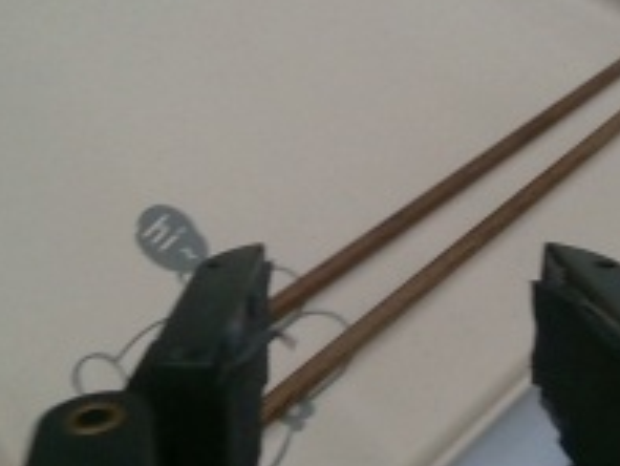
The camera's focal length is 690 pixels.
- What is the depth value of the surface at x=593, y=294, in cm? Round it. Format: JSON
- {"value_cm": 9}
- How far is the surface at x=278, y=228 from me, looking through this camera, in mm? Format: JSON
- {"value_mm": 227}
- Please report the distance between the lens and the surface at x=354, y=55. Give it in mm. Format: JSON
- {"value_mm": 263}
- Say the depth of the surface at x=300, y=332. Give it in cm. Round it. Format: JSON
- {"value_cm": 21}
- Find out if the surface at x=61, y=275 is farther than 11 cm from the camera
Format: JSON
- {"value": true}
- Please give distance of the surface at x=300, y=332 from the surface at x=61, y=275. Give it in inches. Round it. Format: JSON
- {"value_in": 3}
